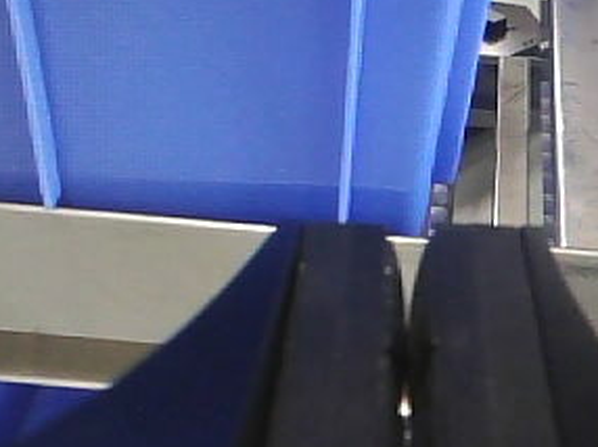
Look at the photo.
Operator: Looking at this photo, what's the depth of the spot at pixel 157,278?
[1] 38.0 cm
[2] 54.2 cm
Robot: 1
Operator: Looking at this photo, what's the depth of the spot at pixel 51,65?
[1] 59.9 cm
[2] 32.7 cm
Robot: 2
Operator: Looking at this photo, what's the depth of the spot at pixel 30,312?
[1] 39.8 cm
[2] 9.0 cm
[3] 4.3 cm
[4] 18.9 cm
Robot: 1
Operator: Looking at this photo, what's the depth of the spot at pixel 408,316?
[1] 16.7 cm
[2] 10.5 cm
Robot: 2
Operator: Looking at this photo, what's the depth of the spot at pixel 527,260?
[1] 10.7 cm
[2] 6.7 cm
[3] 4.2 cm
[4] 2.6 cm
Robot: 1
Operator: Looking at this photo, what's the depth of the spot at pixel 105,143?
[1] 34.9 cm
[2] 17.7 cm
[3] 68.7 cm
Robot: 1
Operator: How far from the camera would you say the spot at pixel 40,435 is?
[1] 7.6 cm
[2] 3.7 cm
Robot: 1
